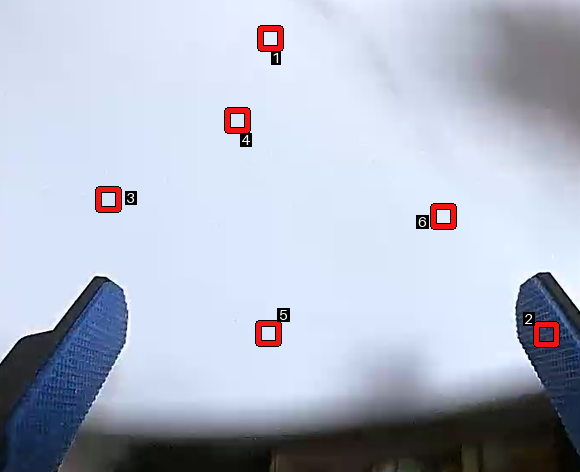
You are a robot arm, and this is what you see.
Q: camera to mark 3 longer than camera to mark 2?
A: Yes
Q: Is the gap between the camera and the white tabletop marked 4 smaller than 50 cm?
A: Yes
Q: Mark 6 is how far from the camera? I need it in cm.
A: 17.8
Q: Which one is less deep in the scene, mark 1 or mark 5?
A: mark 5
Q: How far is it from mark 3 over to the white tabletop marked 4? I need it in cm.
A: 6.1
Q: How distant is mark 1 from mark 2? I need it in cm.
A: 19.1
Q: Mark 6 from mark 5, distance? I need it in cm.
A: 7.2
